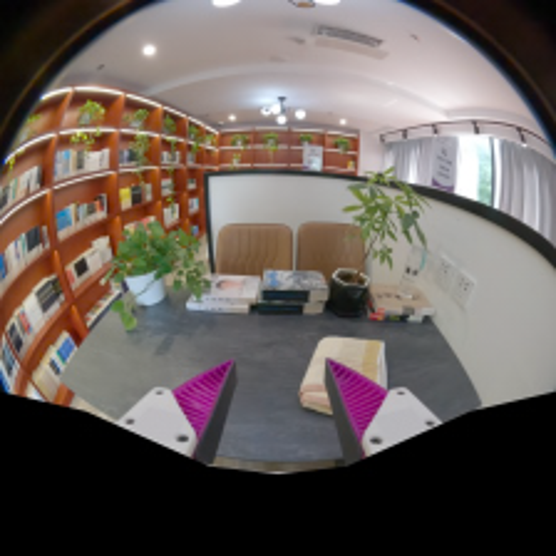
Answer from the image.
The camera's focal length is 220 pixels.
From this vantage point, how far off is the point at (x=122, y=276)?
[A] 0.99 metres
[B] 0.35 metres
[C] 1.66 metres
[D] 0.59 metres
[D]
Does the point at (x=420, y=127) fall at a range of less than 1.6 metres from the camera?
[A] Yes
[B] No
[B]
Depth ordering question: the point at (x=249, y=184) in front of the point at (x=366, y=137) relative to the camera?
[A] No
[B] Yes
[B]
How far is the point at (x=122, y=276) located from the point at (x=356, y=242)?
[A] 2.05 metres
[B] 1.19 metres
[B]
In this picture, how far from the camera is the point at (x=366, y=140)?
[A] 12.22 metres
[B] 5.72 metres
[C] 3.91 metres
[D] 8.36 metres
[C]
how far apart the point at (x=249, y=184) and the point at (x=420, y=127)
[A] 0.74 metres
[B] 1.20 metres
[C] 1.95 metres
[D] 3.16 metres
[D]
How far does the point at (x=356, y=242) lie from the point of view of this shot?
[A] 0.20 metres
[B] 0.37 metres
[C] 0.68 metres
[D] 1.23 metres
[D]
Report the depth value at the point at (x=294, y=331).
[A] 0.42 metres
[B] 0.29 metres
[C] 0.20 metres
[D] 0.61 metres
[D]
